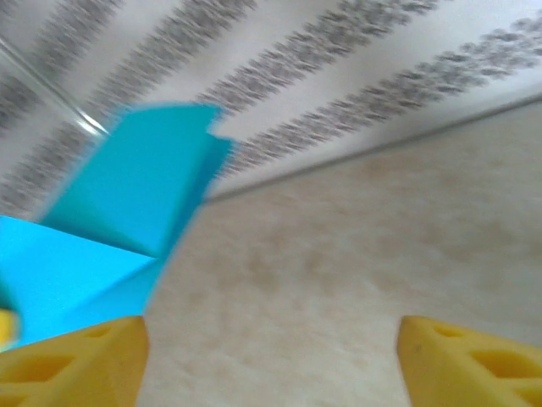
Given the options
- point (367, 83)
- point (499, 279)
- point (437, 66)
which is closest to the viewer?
point (499, 279)

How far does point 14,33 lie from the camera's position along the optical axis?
2.283ft

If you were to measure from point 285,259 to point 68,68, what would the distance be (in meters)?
0.637

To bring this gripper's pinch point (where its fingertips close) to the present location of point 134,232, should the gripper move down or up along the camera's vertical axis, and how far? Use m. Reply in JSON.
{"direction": "up", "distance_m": 0.022}

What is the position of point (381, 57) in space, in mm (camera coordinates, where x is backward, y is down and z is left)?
(-497, -225, -166)

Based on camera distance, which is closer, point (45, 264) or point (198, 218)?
point (45, 264)

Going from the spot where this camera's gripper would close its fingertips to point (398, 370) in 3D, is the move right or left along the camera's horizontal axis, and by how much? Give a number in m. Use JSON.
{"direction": "right", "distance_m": 0.130}

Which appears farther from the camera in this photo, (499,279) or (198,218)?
(198,218)

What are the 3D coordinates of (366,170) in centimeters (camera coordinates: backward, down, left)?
(-57.8, -6.4, -16.5)

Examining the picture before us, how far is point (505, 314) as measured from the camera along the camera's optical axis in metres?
0.311

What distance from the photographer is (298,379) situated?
1.312 feet

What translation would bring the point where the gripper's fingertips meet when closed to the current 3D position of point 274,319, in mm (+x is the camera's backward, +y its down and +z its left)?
(-395, 129, -5)

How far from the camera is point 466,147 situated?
470mm

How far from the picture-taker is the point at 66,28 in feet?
2.122

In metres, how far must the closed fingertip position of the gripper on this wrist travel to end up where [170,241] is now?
0.101

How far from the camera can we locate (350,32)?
1.596ft

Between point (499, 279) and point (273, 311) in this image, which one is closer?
point (499, 279)

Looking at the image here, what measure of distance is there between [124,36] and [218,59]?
0.193m

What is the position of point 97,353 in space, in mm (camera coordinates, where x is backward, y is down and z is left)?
(-70, 31, 37)

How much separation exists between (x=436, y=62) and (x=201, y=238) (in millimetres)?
589

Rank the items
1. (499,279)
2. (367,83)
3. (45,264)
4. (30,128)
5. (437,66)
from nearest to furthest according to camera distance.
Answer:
(45,264), (499,279), (437,66), (367,83), (30,128)

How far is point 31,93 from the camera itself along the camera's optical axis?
0.760 metres

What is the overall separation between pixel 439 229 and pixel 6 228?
426 mm

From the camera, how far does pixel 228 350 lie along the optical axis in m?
0.505

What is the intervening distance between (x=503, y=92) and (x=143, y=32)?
601 millimetres

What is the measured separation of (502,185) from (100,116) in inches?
33.26

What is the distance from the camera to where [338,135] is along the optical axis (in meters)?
0.632
